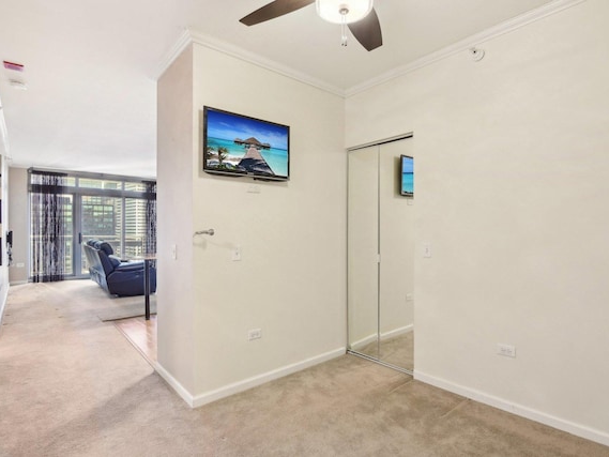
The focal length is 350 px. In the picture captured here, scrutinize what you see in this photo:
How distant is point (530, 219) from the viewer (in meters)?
2.36

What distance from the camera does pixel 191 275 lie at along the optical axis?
2577 mm

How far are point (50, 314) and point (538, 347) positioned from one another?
6141 millimetres

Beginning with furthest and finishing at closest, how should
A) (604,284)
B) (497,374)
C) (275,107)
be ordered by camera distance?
(275,107) → (497,374) → (604,284)

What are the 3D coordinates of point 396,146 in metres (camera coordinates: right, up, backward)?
(0.86, 0.77, -3.25)

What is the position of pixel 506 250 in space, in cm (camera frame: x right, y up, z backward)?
(143, -16, -247)

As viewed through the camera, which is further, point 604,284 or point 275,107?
point 275,107

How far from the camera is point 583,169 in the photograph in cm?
215

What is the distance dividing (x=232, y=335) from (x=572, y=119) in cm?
278

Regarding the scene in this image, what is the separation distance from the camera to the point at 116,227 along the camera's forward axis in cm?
910

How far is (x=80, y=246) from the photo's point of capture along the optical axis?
8.64 metres

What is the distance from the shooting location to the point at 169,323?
2.91 meters

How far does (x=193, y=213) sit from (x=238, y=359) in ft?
3.96

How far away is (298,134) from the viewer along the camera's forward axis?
126 inches

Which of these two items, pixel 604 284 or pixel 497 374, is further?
pixel 497 374

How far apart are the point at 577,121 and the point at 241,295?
2597 mm

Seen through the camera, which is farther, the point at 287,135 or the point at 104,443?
the point at 287,135

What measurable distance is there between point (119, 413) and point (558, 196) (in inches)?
130

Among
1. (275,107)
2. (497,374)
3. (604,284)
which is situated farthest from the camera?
(275,107)

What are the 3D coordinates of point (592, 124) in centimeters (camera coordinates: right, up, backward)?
(175, 63, -211)

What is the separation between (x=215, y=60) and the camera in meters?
2.66

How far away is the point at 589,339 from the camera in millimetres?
2124

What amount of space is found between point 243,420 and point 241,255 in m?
1.17
